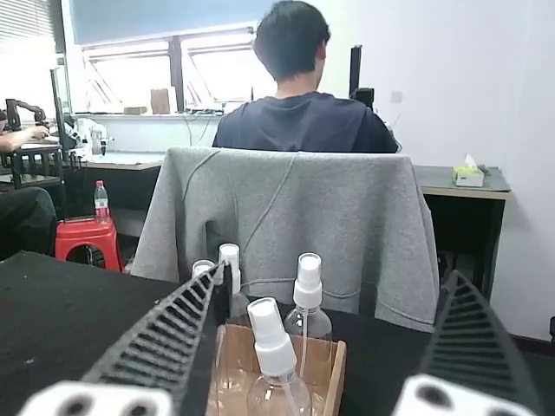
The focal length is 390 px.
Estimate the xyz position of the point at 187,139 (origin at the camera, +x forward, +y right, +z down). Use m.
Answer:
(2.308, -0.499, -0.378)

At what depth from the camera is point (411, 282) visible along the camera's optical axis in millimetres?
617

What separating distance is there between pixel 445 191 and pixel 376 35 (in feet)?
2.401

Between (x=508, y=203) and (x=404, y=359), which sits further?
(x=508, y=203)

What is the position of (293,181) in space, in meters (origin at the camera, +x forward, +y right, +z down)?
(0.648, 0.034, -0.036)

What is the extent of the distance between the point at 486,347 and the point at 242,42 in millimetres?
2241

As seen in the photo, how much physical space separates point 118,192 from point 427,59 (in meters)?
1.497

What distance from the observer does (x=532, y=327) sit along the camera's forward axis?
1477mm

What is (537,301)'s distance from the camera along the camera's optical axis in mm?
1454

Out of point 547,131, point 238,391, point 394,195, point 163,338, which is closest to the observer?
point 163,338

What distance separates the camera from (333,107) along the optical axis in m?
0.708

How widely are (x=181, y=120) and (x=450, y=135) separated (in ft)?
4.785

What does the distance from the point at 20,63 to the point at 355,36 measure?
2089 mm

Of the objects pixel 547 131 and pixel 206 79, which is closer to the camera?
pixel 547 131

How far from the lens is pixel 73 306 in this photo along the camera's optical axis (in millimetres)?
524

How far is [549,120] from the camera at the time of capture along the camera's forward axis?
1341mm

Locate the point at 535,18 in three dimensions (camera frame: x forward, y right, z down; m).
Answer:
(1.335, 0.895, -0.631)

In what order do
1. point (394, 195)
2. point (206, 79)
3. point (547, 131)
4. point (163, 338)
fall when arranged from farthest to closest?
point (206, 79), point (547, 131), point (394, 195), point (163, 338)

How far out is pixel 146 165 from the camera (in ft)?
5.770

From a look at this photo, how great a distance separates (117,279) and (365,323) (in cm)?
37.0

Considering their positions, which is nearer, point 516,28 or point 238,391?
point 238,391

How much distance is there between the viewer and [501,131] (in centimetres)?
146.4

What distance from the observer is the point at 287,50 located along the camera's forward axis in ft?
2.628
